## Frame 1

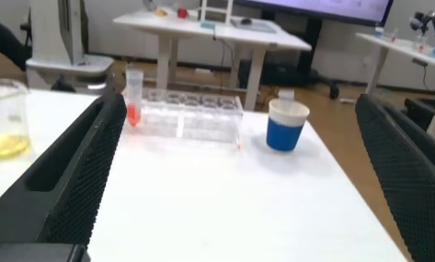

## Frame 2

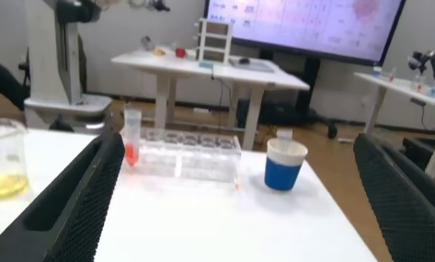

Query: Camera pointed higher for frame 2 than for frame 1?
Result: yes
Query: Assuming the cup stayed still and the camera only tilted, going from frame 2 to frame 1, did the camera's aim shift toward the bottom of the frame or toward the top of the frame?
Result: toward the bottom of the frame
